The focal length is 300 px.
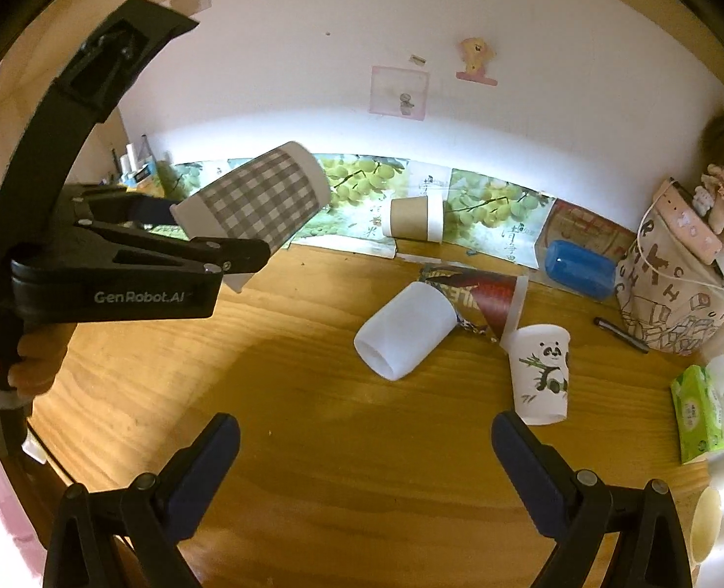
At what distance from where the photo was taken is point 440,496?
8.25 inches

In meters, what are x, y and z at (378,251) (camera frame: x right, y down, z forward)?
(0.022, -0.057, 0.406)

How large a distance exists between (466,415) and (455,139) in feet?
1.076

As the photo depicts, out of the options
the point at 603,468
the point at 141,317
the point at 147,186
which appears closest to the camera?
the point at 141,317

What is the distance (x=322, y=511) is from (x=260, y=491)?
2.31 inches

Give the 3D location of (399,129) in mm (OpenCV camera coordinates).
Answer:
(48, -218, 354)

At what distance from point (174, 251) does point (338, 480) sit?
22.0cm

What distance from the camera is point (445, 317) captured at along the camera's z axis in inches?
11.02

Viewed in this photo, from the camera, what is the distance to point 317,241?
42.3cm

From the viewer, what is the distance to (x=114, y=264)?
0.068m

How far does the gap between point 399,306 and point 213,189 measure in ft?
0.630

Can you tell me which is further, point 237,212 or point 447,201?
point 447,201

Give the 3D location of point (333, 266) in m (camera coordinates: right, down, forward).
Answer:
(-0.037, -0.035, 0.391)

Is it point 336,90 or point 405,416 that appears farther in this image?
point 336,90

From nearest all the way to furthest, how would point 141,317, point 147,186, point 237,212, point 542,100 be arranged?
point 141,317 → point 237,212 → point 542,100 → point 147,186

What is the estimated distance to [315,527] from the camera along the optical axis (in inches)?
7.62

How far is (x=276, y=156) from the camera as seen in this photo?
6.23 inches

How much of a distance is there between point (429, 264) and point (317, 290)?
13.7cm

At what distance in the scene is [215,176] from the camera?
0.476 m

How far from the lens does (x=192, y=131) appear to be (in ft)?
1.335

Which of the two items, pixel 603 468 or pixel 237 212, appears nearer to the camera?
pixel 237 212

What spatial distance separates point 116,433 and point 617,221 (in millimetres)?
727

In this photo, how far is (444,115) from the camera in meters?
0.323
